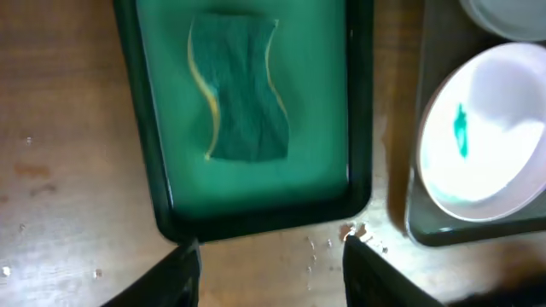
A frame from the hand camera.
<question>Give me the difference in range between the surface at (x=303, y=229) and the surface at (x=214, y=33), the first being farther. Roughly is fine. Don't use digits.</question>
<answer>Nine centimetres.</answer>
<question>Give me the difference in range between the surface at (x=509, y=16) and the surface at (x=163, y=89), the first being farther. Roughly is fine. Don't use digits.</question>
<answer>Four centimetres.</answer>
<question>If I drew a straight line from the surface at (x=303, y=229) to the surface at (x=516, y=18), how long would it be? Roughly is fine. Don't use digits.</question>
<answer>Thirty centimetres.</answer>
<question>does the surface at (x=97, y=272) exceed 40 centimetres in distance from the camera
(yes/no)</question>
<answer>No.</answer>
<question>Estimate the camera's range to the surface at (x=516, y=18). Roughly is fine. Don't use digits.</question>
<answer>Twenty-eight centimetres.</answer>
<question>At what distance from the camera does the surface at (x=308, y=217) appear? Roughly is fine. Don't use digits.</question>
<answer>Twenty-six centimetres.</answer>
